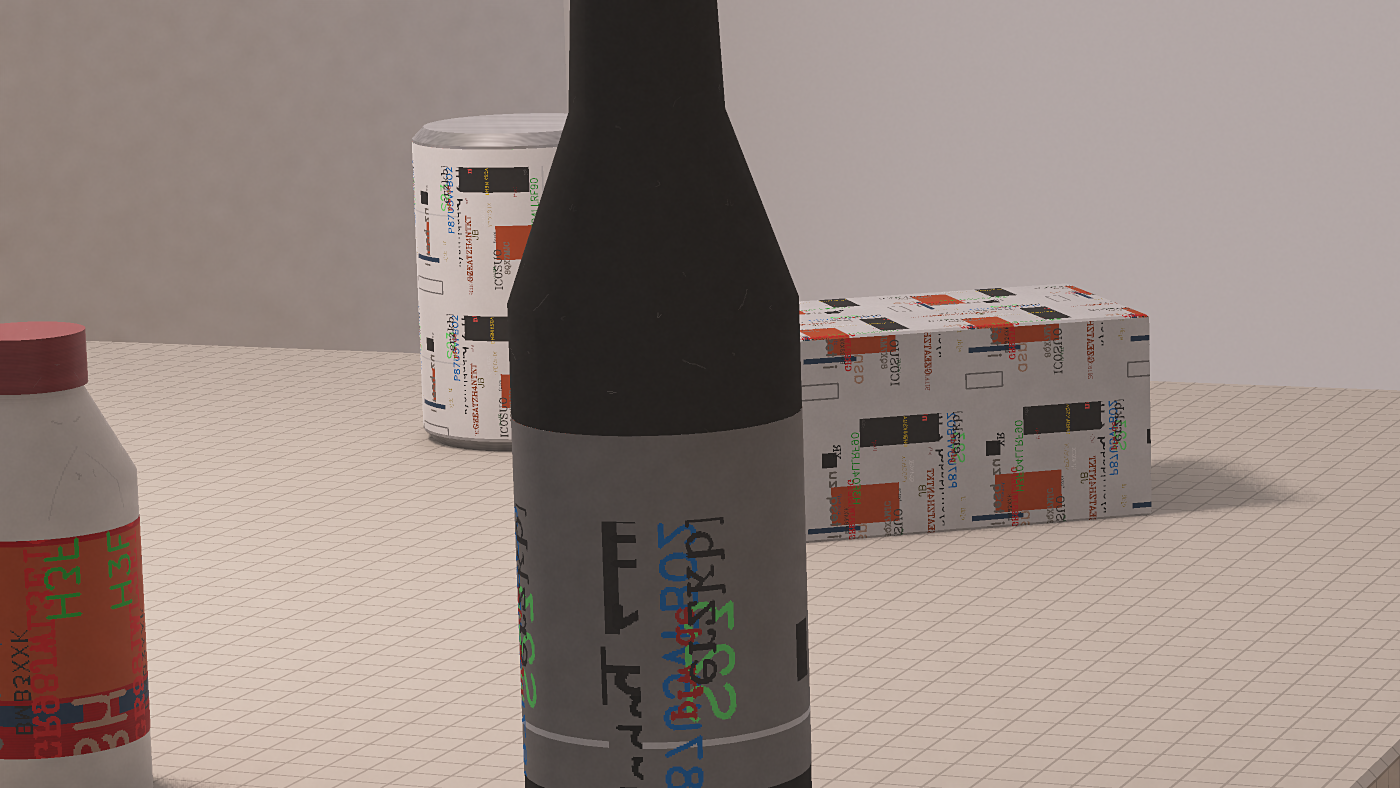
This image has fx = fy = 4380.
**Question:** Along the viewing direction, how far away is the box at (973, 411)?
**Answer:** It's about 1.35m away.

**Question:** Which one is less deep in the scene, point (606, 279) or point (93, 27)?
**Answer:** Should be point (606, 279).

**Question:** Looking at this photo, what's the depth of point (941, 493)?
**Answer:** It's about 1.35m away.

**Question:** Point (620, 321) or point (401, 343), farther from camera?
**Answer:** Probably point (401, 343).

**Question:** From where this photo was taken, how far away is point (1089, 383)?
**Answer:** Close to 1.35m.

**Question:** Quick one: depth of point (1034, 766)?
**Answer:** Looks like 1.06m.

